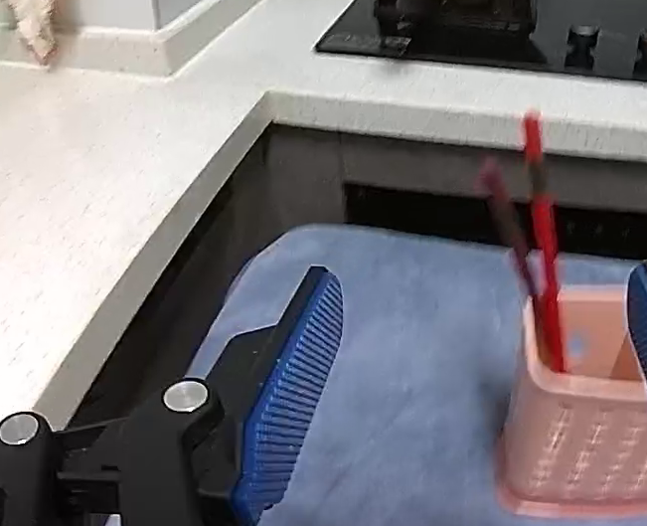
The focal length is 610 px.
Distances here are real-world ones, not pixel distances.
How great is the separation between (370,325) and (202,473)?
40.3 cm

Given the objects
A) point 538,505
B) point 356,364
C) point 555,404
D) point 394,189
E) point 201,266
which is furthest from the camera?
point 394,189

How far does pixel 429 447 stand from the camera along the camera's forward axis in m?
0.392

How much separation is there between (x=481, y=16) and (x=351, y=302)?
19.37 inches

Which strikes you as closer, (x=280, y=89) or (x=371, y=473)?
(x=371, y=473)

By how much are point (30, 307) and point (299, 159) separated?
0.390m

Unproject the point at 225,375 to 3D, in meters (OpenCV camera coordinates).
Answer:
(-0.016, 0.018, 0.094)

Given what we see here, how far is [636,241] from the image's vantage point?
2.195 ft

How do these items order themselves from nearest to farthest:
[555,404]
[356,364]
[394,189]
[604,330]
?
[555,404]
[604,330]
[356,364]
[394,189]

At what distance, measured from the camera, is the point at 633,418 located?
261 millimetres

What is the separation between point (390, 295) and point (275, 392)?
41.2cm

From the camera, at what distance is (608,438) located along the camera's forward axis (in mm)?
276

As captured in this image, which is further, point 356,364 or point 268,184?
point 268,184

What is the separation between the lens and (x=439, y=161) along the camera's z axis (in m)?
0.665

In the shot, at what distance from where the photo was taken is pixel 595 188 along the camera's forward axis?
629 mm

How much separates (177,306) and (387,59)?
38.6 centimetres

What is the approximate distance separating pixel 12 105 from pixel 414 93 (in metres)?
0.492

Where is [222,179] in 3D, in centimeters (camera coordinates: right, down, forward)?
(-10.0, -7.7, 59.1)

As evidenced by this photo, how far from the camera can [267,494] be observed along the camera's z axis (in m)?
0.082

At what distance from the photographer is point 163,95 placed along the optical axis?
2.179 ft

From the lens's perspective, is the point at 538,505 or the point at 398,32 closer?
the point at 538,505

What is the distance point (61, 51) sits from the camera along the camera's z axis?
0.721 meters

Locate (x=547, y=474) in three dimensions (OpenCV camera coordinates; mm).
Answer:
(116, 125, 316)
